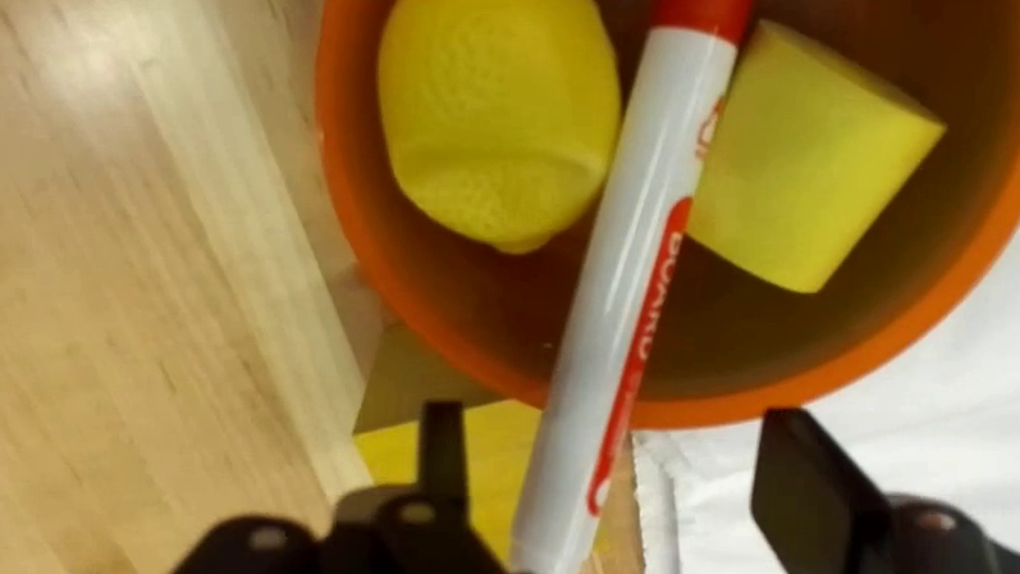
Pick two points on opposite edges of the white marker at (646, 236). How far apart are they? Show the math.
Real size ≈ 1.4 cm
Edges: (596, 221), (678, 246)
Size in the image = √((678 - 596)² + (246 - 221)²) = 86 px
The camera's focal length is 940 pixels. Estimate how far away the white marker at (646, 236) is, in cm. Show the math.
Distance from the camera = focal length × real size / size in the image = 940 × 1.4 / 86 = 15.3 cm
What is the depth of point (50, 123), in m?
0.24
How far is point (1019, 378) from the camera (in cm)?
24.6
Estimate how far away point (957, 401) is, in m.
0.25
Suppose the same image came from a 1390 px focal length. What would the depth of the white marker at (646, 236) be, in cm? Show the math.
Distance from the camera = focal length × real size / size in the image = 1390 × 1.4 / 86 = 22.6 cm
